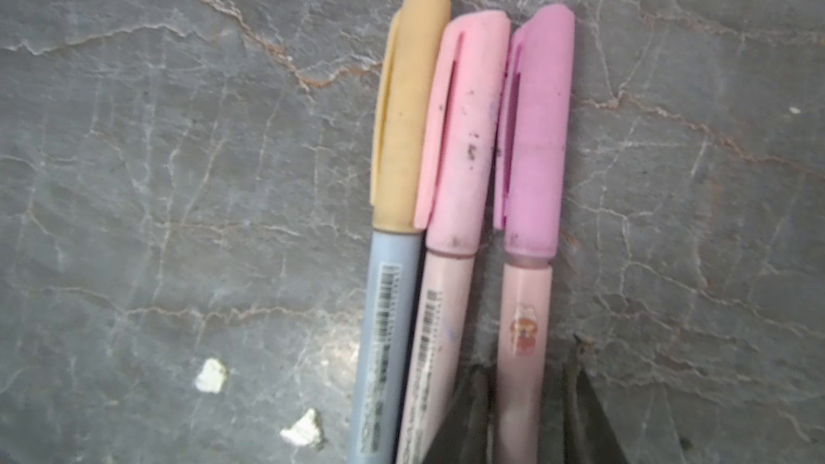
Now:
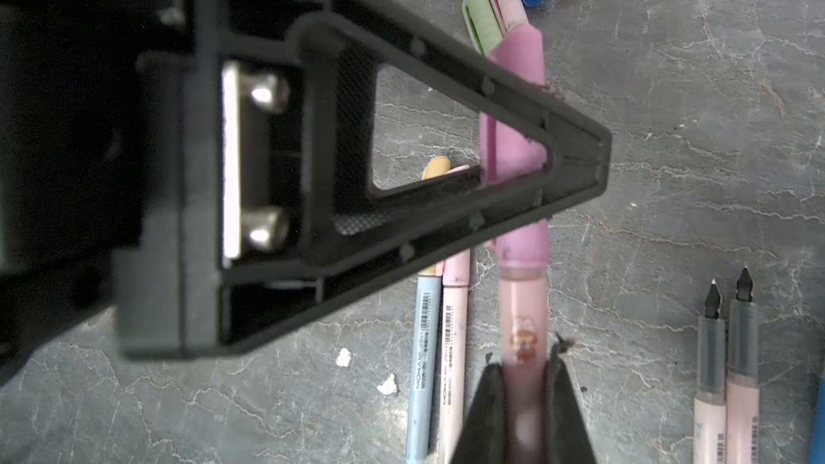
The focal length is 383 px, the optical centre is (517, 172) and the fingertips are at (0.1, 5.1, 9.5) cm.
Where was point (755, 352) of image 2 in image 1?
out of view
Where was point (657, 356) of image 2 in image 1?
out of view
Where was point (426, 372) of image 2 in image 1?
[382, 422]
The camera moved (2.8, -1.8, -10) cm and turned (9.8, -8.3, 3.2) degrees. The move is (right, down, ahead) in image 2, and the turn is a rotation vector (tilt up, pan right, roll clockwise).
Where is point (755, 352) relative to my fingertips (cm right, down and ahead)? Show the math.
In image 1: out of view, so can't triangulate
Depth ≈ 15.8 cm
Right of the camera ≈ 9.8 cm
Down from the camera ≈ 6.9 cm
Offset = (right, down, depth) - fingertips = (9.8, 6.9, 15.8) - (0.1, 5.1, 9.5) = (9.7, 1.8, 6.3) cm
If I closed now, would that point be between the fingertips? no
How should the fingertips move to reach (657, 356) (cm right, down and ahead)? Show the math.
In image 1: out of view, so can't triangulate
Depth ≈ 17.3 cm
Right of the camera ≈ 6.3 cm
Down from the camera ≈ 7.7 cm
Offset = (right, down, depth) - fingertips = (6.3, 7.7, 17.3) - (0.1, 5.1, 9.5) = (6.2, 2.6, 7.8) cm
If I closed now, would that point be between the fingertips? no
